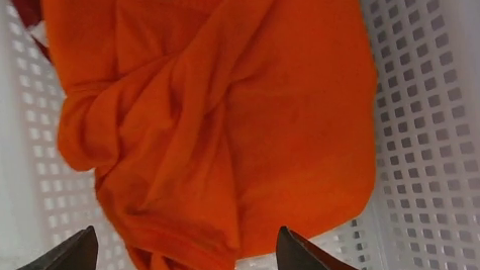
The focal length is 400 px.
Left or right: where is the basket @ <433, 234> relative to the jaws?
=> right
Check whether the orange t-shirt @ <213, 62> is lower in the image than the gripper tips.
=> no
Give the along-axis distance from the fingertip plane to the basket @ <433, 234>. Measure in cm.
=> 5.7
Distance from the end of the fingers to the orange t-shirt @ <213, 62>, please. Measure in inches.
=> 4.3
